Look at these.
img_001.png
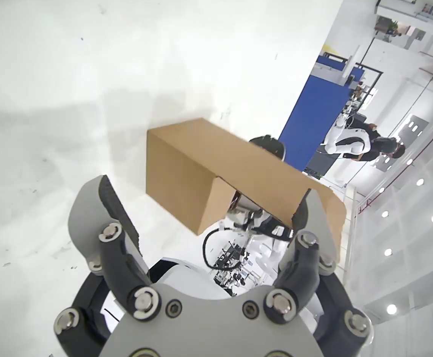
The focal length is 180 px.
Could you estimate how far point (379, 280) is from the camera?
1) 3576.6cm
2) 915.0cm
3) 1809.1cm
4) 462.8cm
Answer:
4
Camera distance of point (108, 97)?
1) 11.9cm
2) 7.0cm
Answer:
1
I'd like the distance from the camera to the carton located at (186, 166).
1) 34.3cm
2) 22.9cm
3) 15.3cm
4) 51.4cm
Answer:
3
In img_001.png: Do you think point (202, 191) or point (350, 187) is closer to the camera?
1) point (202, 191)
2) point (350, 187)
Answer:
1
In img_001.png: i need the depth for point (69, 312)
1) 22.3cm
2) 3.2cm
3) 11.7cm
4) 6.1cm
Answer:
4
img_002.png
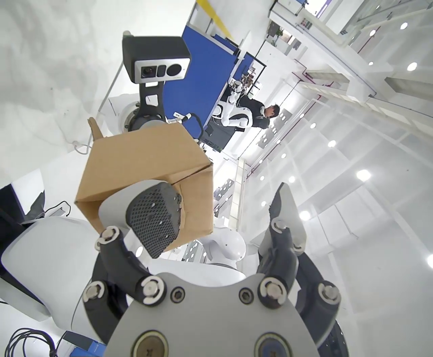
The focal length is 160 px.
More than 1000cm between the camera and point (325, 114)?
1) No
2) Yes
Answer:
1
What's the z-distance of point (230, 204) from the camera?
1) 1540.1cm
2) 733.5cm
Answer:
2
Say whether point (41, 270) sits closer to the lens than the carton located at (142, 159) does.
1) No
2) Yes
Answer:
1
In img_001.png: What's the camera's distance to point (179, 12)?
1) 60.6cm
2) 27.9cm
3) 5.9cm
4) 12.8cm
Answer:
4
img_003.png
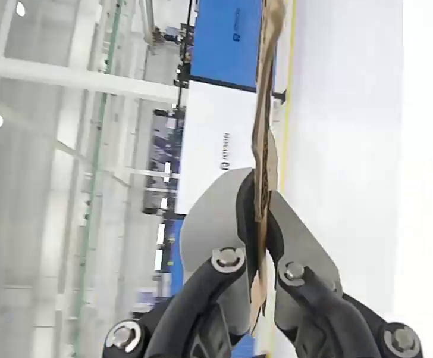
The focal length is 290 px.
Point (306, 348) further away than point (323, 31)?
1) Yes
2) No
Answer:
2
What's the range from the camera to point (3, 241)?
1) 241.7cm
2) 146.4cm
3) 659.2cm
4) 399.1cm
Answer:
4
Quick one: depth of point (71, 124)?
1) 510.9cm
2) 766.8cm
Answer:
1
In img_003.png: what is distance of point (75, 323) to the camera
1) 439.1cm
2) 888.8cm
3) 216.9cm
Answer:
1
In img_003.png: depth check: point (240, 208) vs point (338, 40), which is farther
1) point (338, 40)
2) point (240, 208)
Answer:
1
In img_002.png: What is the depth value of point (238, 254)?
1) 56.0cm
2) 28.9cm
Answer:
1
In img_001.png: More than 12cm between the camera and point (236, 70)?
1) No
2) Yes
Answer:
2
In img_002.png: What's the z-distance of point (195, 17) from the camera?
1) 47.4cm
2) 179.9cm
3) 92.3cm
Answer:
2
